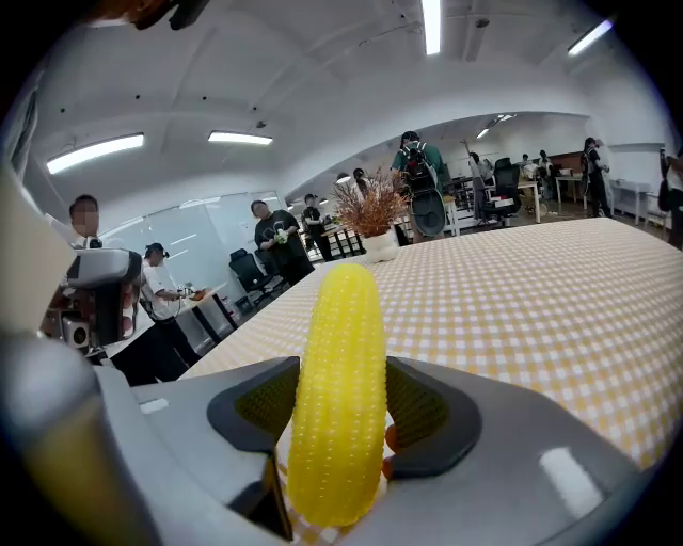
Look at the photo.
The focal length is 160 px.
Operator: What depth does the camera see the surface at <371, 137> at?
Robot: 257.7 centimetres
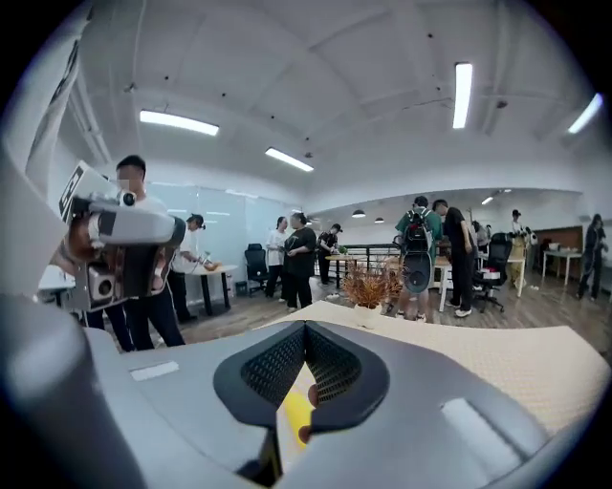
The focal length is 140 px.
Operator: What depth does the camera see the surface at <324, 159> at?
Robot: 401.9 centimetres
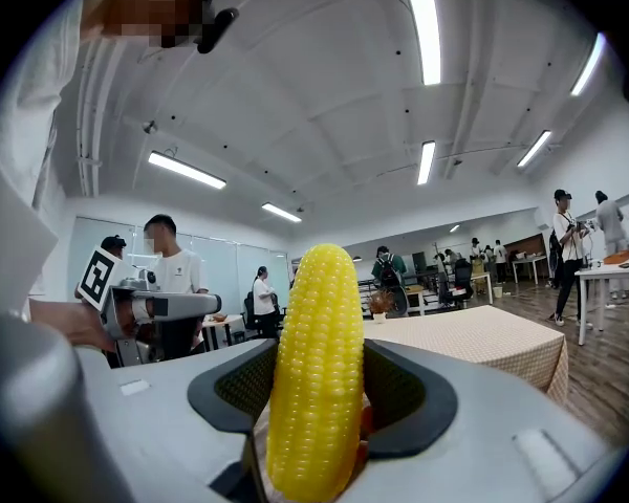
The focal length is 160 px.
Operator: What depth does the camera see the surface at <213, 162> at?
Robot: 255.8 centimetres
